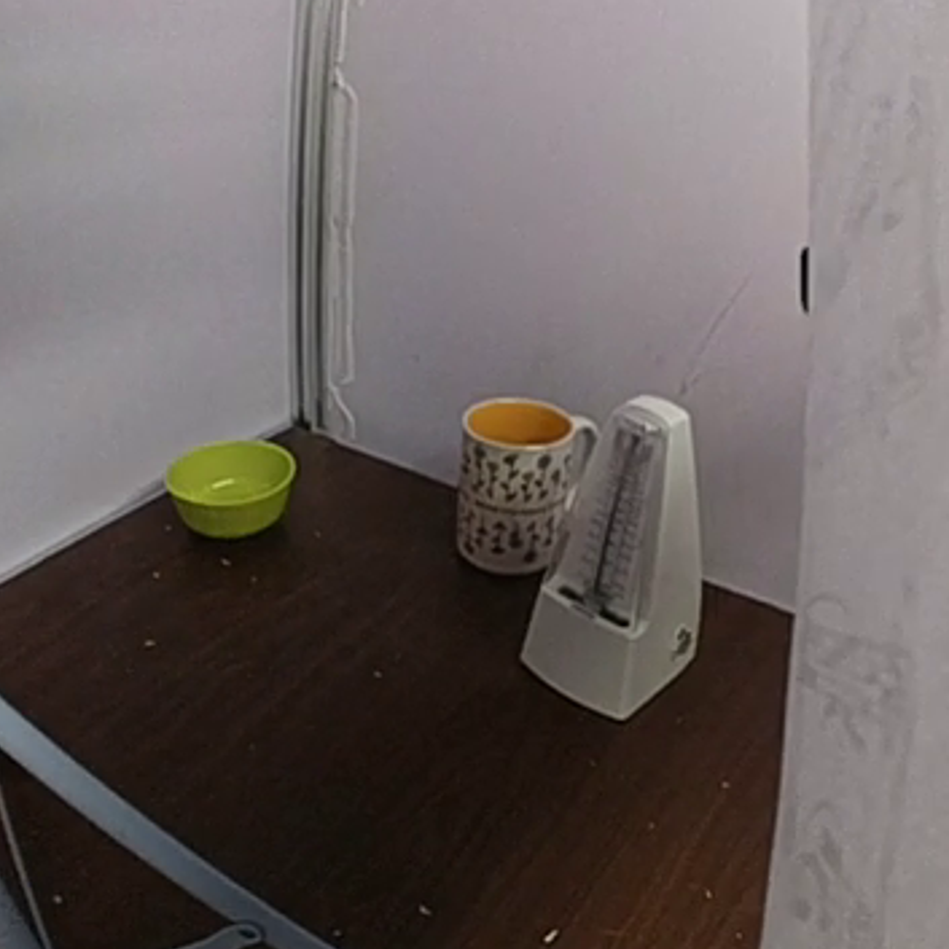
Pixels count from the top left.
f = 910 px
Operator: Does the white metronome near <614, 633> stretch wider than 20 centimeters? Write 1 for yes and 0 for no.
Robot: 0
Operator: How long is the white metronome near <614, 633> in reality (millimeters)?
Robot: Approx. 200 millimeters
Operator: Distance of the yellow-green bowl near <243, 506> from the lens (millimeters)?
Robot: Approx. 680 millimeters
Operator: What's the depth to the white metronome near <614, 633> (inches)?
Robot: Approx. 22.7 inches
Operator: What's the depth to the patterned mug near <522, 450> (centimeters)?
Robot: Approx. 66.0 centimeters
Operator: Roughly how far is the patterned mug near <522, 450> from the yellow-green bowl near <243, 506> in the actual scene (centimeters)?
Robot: Approx. 23.1 centimeters
